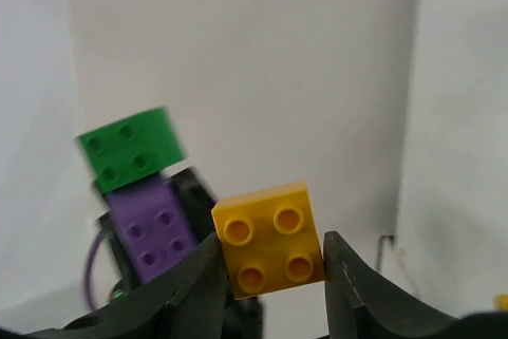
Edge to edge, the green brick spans 0.047 m.
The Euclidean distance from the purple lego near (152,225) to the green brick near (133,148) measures 0.044 m.
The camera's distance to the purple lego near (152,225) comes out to 0.232 m.
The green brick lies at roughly 0.227 m from the camera.
